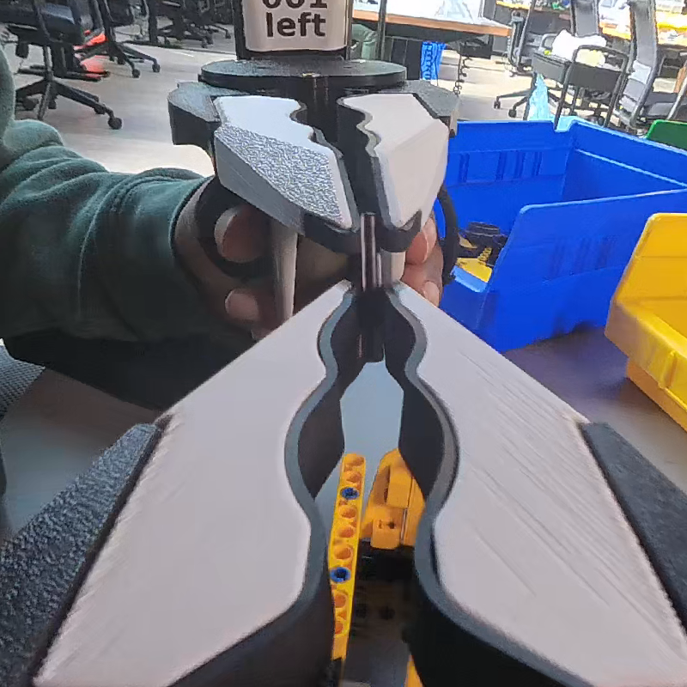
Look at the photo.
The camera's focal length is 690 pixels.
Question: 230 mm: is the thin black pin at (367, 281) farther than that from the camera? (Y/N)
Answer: N

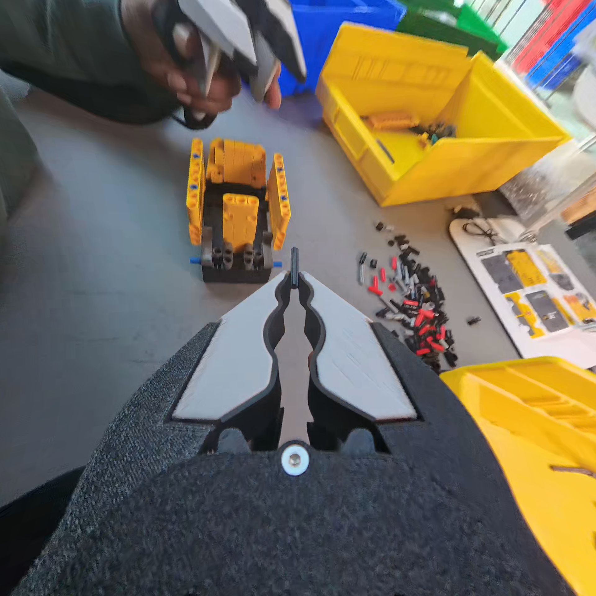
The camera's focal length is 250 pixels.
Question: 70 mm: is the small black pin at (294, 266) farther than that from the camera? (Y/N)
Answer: Y

